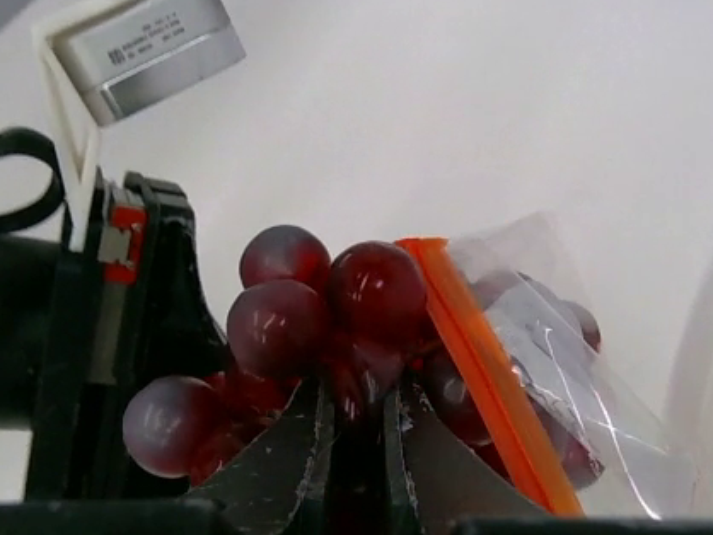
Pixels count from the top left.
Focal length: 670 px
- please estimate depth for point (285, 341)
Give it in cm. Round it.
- Approximately 13 cm.
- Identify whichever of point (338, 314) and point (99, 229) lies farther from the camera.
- Point (99, 229), it's more distant.
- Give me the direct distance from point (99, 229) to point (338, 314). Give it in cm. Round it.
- Looks like 7 cm.
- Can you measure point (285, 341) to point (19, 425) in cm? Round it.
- They're about 10 cm apart.
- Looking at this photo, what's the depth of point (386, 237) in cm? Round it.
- I'd say 46 cm.
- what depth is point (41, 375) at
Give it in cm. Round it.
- 17 cm.
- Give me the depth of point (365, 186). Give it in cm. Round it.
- Looks like 49 cm.
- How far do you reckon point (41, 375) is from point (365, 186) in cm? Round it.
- Best guess: 34 cm.
